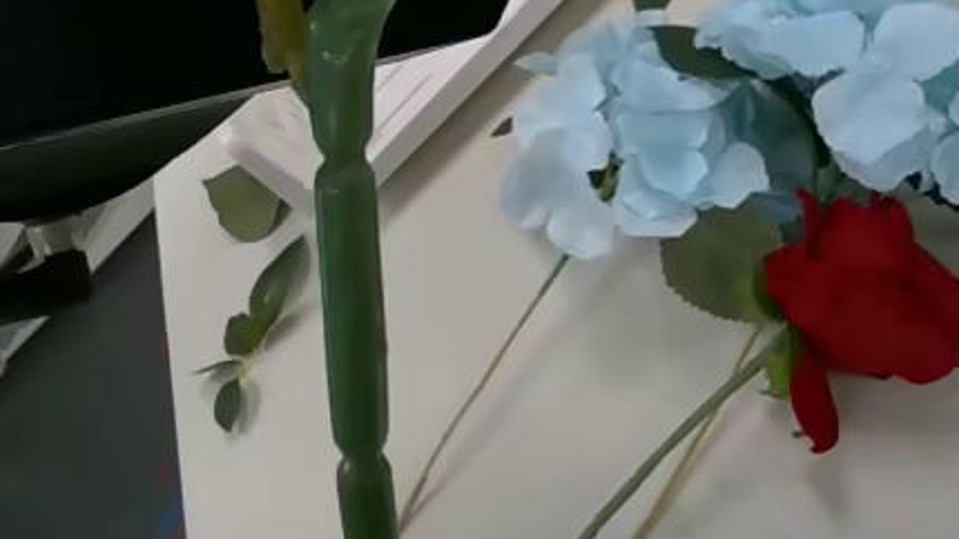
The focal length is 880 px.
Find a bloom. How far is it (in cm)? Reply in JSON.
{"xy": [864, 290], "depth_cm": 31.6}
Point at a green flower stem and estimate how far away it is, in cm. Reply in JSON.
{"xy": [344, 34], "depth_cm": 7.0}
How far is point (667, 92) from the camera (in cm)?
40.1
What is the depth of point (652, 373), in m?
0.430
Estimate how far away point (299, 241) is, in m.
0.708
